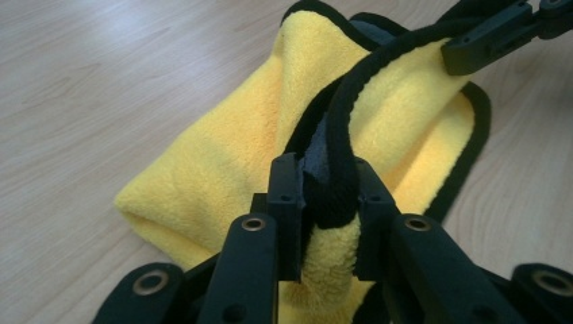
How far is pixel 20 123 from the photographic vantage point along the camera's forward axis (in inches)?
7.96

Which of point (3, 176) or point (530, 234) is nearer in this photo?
point (530, 234)

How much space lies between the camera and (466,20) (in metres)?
0.16

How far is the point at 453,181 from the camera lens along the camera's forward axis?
17.1 centimetres

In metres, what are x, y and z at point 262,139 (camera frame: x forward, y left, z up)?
(0.151, 0.012, 0.011)

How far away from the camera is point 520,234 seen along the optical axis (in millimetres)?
156

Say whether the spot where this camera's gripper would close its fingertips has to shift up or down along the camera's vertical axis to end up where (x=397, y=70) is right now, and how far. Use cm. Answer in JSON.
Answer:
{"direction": "up", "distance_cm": 5.3}

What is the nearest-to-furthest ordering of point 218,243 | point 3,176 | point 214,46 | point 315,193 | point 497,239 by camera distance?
point 315,193 → point 218,243 → point 497,239 → point 3,176 → point 214,46

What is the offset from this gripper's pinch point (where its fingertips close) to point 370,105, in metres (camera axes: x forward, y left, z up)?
(0.015, -0.027, 0.032)

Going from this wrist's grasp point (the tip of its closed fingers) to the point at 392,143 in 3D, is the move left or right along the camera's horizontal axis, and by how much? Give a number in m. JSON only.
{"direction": "right", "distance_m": 0.035}

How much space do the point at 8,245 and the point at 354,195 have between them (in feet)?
0.59

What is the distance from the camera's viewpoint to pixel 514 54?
0.833ft

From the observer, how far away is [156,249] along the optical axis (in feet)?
0.49

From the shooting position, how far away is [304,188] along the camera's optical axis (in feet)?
0.28

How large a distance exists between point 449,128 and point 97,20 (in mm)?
327

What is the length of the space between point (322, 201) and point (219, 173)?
0.07m

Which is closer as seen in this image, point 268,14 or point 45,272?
point 45,272

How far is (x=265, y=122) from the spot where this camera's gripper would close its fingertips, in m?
0.06

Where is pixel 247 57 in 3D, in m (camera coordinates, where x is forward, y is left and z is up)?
(0.249, 0.033, 0.089)

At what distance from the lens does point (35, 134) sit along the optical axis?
0.20 metres

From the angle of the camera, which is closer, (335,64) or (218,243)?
(218,243)

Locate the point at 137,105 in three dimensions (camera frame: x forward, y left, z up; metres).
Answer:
(0.213, 0.109, 0.041)

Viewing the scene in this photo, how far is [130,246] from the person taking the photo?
0.495ft

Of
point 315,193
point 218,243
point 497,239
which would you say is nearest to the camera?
point 315,193

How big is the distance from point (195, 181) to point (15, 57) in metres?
0.24

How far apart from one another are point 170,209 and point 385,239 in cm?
10.2

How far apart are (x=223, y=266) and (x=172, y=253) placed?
0.10 m
